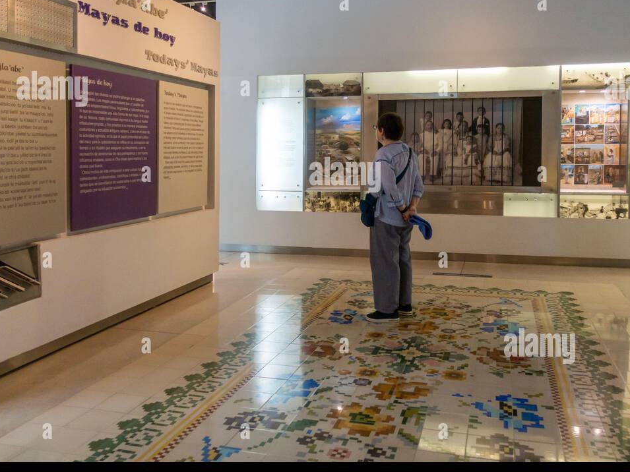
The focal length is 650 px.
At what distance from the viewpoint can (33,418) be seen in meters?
3.85

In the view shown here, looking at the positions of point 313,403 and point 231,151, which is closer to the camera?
point 313,403

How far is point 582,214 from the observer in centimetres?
896

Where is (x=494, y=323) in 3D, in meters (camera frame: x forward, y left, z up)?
(5.86, -1.63, -0.79)

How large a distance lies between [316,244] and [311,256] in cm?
20

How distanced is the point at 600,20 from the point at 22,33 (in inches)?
284

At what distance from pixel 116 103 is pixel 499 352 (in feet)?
12.5

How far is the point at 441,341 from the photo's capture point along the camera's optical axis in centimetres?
528

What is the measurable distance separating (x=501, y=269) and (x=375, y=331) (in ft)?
12.3

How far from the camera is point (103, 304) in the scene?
5.66 m

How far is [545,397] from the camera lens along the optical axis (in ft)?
13.4

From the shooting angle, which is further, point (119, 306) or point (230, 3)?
point (230, 3)

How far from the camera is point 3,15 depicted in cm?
437

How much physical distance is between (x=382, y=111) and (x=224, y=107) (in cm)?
254

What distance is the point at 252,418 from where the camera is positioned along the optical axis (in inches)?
149

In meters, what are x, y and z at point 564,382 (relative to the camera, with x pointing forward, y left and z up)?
(4.35, -1.68, -0.98)

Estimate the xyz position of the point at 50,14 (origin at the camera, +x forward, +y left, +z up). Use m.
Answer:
(4.81, 1.95, 1.63)

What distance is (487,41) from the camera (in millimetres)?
8919

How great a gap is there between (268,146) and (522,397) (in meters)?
6.88

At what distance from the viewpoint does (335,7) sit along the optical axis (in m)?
9.55

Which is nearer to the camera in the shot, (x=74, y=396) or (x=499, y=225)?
(x=74, y=396)
